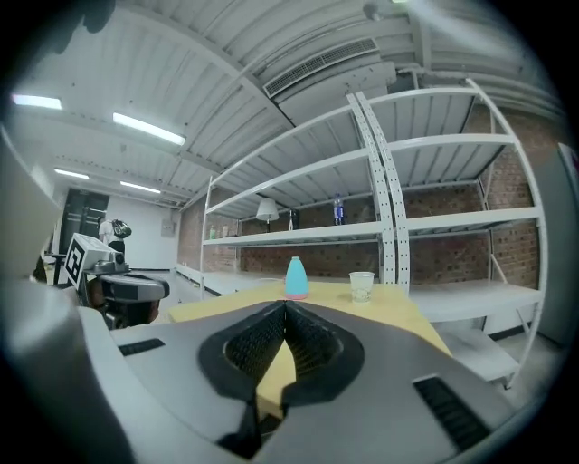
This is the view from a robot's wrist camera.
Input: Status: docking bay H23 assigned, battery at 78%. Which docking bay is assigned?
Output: The assigned docking bay is H23.
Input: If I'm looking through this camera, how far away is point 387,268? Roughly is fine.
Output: 0.5 m
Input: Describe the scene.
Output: A gripper with dark, textured fingers points toward a yellow table holding a light blue, cone-like object and a pale cup. Behind the table are tall white metal shelves against a brick wall. Other equipment stands to the left under a white ceiling with bright strip lights.
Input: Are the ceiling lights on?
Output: Yes, the strip lights on the ceiling are lit.
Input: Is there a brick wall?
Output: Yes, there is a brick wall behind the shelves.
